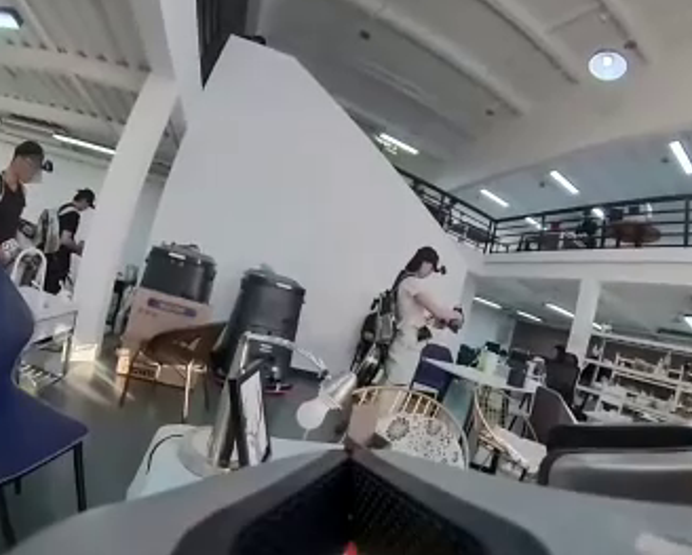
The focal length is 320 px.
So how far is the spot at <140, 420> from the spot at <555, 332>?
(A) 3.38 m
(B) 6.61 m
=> (B)
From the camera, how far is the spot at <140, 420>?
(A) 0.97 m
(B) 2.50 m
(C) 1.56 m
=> (C)
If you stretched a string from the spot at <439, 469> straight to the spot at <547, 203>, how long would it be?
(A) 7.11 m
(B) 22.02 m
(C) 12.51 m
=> (A)
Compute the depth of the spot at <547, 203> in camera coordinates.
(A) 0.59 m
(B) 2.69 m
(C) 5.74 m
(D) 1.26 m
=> (C)
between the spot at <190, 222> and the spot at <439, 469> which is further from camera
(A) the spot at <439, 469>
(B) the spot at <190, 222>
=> (B)
